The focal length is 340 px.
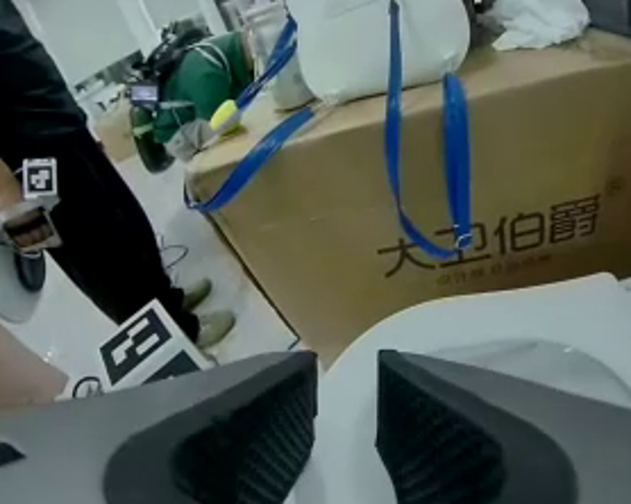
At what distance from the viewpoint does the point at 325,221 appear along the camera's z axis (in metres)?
0.492

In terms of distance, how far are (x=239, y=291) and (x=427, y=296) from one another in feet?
2.872

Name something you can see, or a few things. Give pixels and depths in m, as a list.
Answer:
- white bag (373, 30): 0.389 m

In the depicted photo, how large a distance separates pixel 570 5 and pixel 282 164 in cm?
53.4

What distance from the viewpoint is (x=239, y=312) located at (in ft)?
4.105

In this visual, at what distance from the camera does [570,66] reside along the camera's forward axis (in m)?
0.307

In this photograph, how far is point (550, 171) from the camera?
39.1 centimetres

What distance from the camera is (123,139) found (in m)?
3.213

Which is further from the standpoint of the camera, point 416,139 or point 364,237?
point 364,237

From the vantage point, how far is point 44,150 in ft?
2.226

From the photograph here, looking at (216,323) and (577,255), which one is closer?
(577,255)

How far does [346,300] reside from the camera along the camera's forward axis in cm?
62.4

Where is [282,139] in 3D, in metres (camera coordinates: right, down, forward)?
(-0.042, -0.137, 0.411)

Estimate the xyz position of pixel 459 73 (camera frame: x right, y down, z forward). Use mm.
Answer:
(195, -235, 400)

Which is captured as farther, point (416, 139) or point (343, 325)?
point (343, 325)

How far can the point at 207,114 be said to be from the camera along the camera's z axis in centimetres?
119.0

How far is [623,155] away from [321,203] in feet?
1.404

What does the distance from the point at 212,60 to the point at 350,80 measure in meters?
0.943
